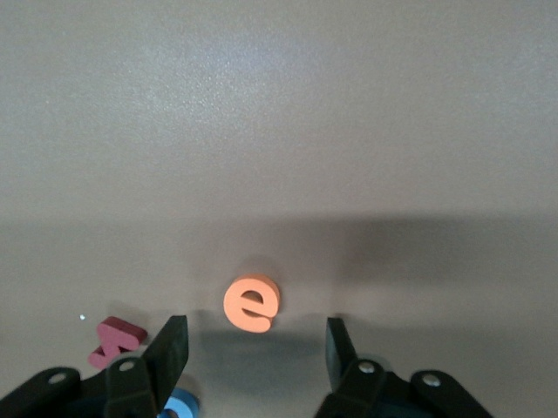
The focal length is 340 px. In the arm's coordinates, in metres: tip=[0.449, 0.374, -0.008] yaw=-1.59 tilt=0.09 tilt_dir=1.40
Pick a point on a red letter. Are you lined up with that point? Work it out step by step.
Red letter: at (116, 340)
Spot straight below the gripper: (259, 331)
Gap right in the image ≈ -0.069 m
Gap up in the image ≈ -0.003 m
Image right, in the arm's axes = (cos(yaw), sin(yaw)) = (cos(-1.59), sin(-1.59)) = (-0.019, -1.000)
Image up, in the arm's axes = (-sin(yaw), cos(yaw)) = (1.000, -0.019)
Move = gap right × image right + gap up × image up = -0.069 × (-0.019, -1.000) + (-0.003) × (1.000, -0.019) = (-0.002, 0.069) m
Target = tip + move = (0.449, 0.374) + (-0.002, 0.069) = (0.447, 0.443) m
Distance to move = √((-0.002)² + 0.069²) = 0.069 m
Lined up (within 0.02 m)? 0.069 ≥ 0.02, so no
